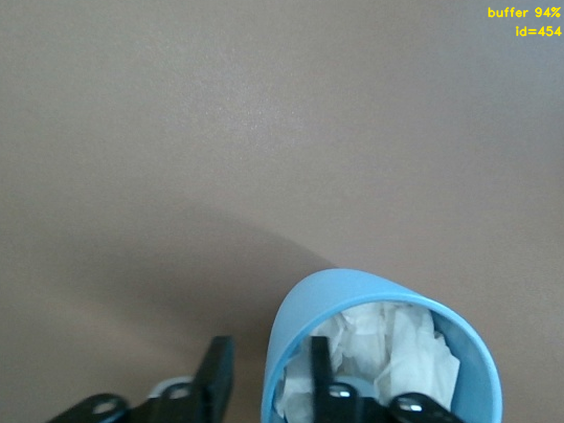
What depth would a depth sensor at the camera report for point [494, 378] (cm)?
around 14.2 cm
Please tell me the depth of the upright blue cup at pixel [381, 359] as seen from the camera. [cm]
around 16.0 cm
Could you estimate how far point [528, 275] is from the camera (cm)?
around 24.0 cm
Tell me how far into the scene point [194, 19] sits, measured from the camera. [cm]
around 22.1 cm
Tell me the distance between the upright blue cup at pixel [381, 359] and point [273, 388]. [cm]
around 4.5 cm
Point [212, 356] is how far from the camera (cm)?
around 14.5 cm
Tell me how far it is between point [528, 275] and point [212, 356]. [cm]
around 19.9 cm
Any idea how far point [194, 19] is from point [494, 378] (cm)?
around 22.1 cm
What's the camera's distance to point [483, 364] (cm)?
around 14.3 cm
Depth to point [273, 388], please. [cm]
around 14.4 cm
